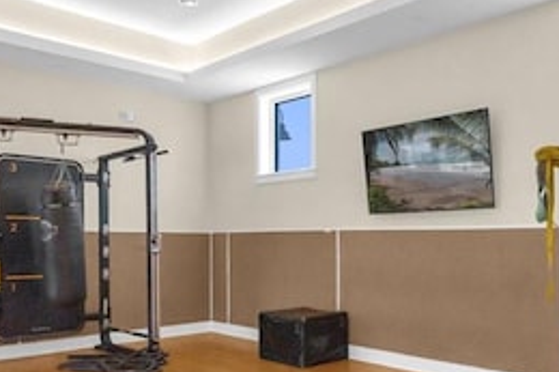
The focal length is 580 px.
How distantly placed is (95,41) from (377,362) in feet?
14.1

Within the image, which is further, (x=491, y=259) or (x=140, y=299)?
(x=140, y=299)

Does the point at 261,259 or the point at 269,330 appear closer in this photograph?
the point at 269,330

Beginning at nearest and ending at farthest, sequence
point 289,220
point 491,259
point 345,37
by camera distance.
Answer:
point 491,259 < point 345,37 < point 289,220

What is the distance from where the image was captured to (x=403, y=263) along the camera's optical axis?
514 centimetres

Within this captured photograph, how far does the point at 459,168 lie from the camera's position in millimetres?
4669

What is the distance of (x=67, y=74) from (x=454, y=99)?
4165 mm

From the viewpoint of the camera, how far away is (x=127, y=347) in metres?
6.31

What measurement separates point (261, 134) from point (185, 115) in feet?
3.92

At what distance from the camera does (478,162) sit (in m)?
4.52

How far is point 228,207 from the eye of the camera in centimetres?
751

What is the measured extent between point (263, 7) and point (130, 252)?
3.15m

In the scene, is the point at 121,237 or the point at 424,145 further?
the point at 121,237

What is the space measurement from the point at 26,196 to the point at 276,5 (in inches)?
116

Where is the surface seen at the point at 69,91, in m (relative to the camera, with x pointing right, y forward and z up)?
(-2.15, 6.84, 0.97)

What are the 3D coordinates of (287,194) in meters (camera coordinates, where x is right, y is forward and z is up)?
(0.13, 6.63, -0.12)

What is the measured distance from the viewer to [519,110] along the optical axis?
14.1ft

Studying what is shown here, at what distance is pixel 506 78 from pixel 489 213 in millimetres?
1089

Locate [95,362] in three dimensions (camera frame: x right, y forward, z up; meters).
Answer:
(-1.63, 5.59, -1.64)

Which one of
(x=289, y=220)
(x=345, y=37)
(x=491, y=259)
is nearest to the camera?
(x=491, y=259)

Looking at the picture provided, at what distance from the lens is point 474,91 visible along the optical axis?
4674 mm

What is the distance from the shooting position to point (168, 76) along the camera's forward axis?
6804 millimetres

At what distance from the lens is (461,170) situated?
4649mm
